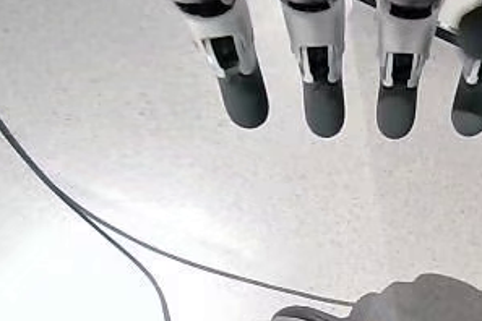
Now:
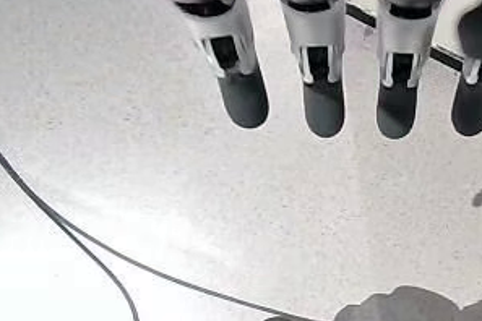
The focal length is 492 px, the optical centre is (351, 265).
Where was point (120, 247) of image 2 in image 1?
[144, 237]
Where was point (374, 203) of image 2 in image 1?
[388, 190]
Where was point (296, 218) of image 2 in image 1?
[310, 207]
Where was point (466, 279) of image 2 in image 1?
out of view
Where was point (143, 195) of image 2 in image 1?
[160, 188]
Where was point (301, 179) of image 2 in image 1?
[314, 168]
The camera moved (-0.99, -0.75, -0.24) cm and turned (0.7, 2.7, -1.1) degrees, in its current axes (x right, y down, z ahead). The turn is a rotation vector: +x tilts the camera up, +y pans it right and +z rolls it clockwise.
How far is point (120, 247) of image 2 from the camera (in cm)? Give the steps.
In image 1: (144, 237)
Lens distortion: small
Without the rotation = (144, 237) rotated by (-0.7, -2.7, 1.1) degrees = (117, 238)
Disparity in y = 238 − 247 = -9 px, too small to triangulate
Depth ≈ 61.0 cm
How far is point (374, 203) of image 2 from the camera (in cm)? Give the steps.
In image 1: (388, 190)
Lens distortion: small
Without the rotation = (388, 190) rotated by (-0.7, -2.7, 1.1) degrees = (366, 197)
Disparity in x = 366 − 374 = -8 px, too small to triangulate
Depth ≈ 65.9 cm
